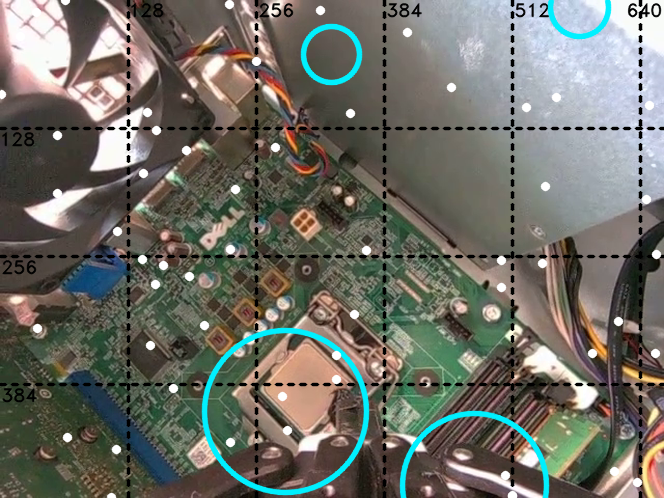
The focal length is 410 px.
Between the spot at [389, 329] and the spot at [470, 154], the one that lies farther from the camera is the spot at [389, 329].
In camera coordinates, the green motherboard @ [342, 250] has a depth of 20.2 cm.
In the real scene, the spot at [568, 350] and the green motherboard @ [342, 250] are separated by 11.7 cm, point to point.
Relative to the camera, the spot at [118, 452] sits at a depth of 17.8 cm.
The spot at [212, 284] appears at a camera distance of 19.8 cm.
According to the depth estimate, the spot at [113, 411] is 19.4 cm from the camera.
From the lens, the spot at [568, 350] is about 19.3 cm away.
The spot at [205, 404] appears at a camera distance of 19.6 cm.
